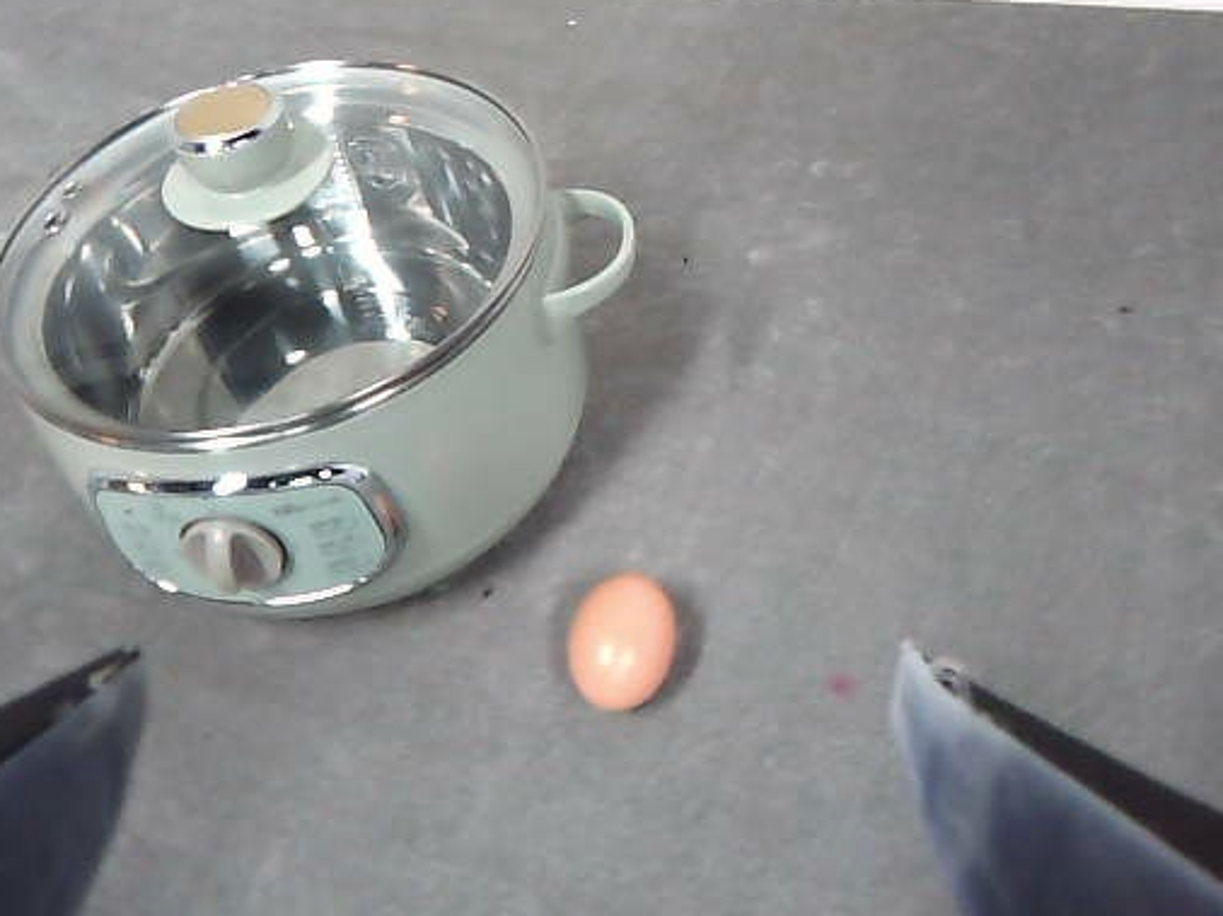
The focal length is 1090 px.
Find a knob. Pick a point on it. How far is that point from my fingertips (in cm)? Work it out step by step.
Where the fingertips would meet: at (545, 678), depth ~ 13.4 cm
Knob: at (233, 554), depth ~ 40.9 cm
Forward = object depth - fingertip depth = 40.9 - 13.4 = 27.5 cm
Right of the fingertips ~ -11.7 cm
Down from the fingertips ~ 0.7 cm
Distance = sqrt(forward**2 + right**2 + down**2) = sqrt(27.5**2 + (-11.7)**2 + 0.7**2) = 29.9 cm
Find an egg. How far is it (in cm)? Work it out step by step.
Pixel: (619, 646)
Opposite edges: (622, 574), (622, 709)
Size in the image = 709 - 574 = 135 px
True size ~ 5.4 cm
Distance = focal length * true size / size in the image = 1090 * 5.4 / 135 = 43.6 cm
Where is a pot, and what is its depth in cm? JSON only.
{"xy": [281, 325], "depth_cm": 55.1}
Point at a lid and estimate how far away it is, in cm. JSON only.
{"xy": [293, 240], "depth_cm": 52.9}
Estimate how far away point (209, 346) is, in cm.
53.5
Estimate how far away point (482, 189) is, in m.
0.480
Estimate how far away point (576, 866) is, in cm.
41.1
